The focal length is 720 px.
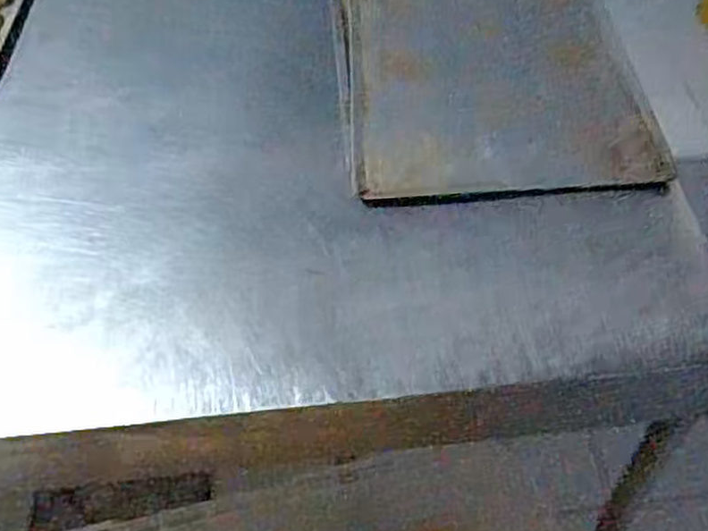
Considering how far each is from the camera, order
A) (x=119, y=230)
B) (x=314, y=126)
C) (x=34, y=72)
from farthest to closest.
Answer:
(x=34, y=72) → (x=314, y=126) → (x=119, y=230)

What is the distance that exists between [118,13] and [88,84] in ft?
0.434

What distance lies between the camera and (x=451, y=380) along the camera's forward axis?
0.599 meters

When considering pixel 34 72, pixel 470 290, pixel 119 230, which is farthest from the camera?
pixel 34 72

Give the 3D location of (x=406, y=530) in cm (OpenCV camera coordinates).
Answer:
(6.8, 33.7, 91.6)

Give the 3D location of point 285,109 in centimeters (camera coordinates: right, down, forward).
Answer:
(-7.8, -18.3, 84.8)

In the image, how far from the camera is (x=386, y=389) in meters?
0.601

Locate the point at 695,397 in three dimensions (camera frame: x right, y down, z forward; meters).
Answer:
(0.346, 0.134, 0.701)

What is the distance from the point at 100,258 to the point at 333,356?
0.258m

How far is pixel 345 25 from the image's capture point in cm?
92.4

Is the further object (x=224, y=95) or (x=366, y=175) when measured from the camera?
(x=224, y=95)

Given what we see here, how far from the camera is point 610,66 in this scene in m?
0.849

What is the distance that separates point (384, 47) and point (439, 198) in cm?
27.3

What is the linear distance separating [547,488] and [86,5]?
853mm

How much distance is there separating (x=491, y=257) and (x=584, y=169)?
0.150m

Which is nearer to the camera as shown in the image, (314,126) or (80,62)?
(314,126)

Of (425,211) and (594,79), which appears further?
(594,79)

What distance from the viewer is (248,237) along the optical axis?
0.716 metres

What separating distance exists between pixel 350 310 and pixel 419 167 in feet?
0.619

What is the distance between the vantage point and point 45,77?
90.7 cm

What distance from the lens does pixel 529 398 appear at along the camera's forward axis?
863mm

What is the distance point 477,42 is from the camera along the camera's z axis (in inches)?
36.06

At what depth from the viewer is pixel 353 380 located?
0.608 m
